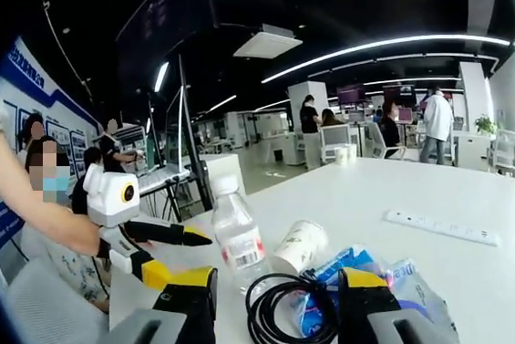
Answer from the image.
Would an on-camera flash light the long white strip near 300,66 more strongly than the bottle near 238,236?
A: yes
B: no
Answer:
B
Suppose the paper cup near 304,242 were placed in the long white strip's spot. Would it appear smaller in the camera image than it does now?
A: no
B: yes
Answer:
B
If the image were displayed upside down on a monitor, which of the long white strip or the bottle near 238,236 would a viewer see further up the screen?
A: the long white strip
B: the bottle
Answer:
B
